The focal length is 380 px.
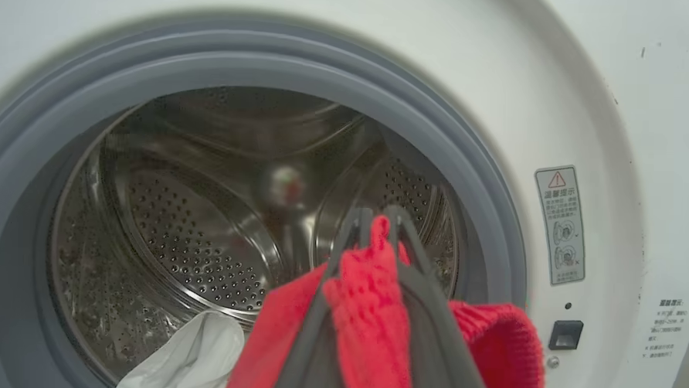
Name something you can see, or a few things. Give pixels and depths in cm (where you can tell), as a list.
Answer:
- red fabric (369, 318)
- steel drum (191, 233): 54.2 cm
- white cloth (180, 381): 31.0 cm

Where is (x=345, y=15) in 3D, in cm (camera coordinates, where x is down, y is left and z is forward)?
(-8.6, 0.0, 17.4)

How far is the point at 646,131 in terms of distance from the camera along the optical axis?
19.5 cm

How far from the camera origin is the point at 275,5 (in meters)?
0.169

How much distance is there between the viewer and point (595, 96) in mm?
187

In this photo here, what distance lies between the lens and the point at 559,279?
23.6cm

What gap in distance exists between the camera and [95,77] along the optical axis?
17.5 cm

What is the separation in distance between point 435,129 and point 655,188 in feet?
0.457

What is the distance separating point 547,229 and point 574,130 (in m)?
0.063

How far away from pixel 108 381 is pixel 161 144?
0.280m

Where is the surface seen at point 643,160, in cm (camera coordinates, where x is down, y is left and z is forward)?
(-1.8, -17.1, 20.0)

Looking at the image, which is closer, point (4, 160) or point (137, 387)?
point (4, 160)

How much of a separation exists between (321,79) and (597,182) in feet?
0.563

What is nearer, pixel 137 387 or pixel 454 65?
pixel 454 65

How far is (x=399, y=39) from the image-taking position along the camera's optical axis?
180 millimetres

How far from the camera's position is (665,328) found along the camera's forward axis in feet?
0.776

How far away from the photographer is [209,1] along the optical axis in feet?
0.541

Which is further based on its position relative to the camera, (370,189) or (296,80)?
(370,189)
